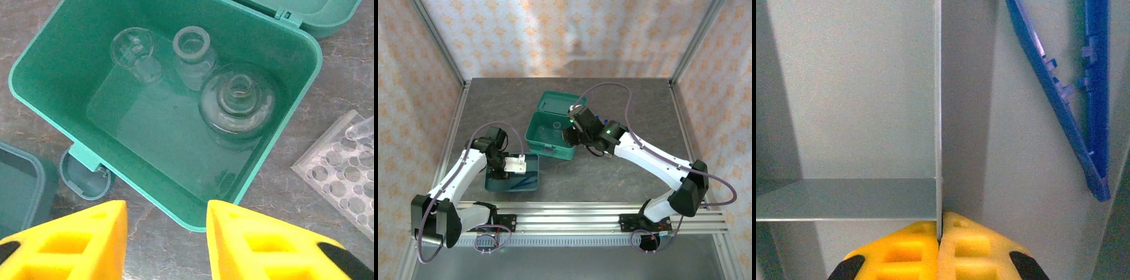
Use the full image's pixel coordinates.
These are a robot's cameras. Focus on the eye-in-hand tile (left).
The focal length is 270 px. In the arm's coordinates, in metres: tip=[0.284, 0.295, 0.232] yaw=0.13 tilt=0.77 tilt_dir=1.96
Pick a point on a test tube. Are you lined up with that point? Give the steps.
Test tube: pixel (370, 125)
Going straight down, the gripper lands at: (216, 197)
Error right in the image ≈ 0.138 m
Error up in the image ≈ 0.059 m
Image right, in the arm's axes = (cos(yaw), sin(yaw)) = (cos(0.13), sin(0.13)) = (0.992, 0.130)
Image up, in the arm's axes = (-sin(yaw), cos(yaw)) = (-0.130, 0.992)
Move = error right * image right + error up * image up = 0.138 * (0.992, 0.130) + 0.059 * (-0.130, 0.992) = (0.129, 0.076) m
Goal = tip + move = (0.284, 0.295) + (0.129, 0.076) = (0.413, 0.371) m
Distance to move = sqrt(0.129^2 + 0.076^2) = 0.150 m
Lined up (within 0.02 m)? 0.150 >= 0.02, so no
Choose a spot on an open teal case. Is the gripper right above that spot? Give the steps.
Open teal case: pixel (52, 36)
Going straight down, the gripper lands at: (216, 197)
Error right in the image ≈ -0.132 m
Error up in the image ≈ 0.143 m
Image right, in the arm's axes = (cos(yaw), sin(yaw)) = (cos(0.13), sin(0.13)) = (0.992, 0.130)
Image up, in the arm's axes = (-sin(yaw), cos(yaw)) = (-0.130, 0.992)
Move = error right * image right + error up * image up = -0.132 * (0.992, 0.130) + 0.143 * (-0.130, 0.992) = (-0.150, 0.125) m
Goal = tip + move = (0.284, 0.295) + (-0.150, 0.125) = (0.134, 0.420) m
Distance to move = sqrt((-0.150)^2 + 0.125^2) = 0.195 m
Lined up (within 0.02 m)? 0.195 >= 0.02, so no
